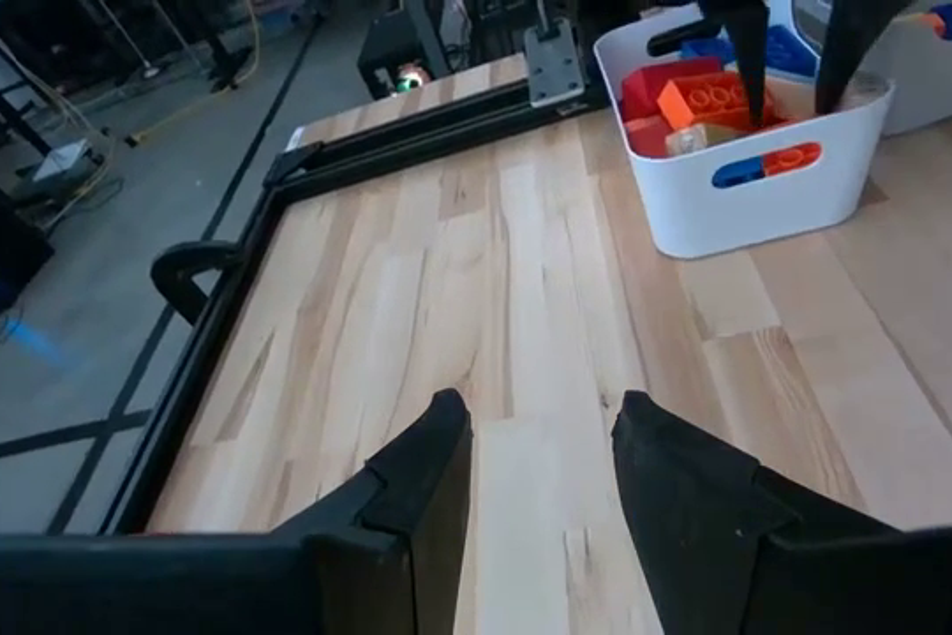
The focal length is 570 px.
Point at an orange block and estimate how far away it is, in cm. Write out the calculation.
Location: (801, 156)
Opposite edges: (764, 165), (820, 151)
Size in the image = √((820 − 764)² + (165 − 151)²) = 58 px
Real size ≈ 3.3 cm
Distance = focal length × real size ÷ size in the image = 570 × 3.3 ÷ 58 = 32.4 cm
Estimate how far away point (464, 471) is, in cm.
9.1
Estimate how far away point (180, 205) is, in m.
2.933
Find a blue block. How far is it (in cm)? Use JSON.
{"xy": [737, 173], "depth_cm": 32.1}
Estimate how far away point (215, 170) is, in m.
3.094
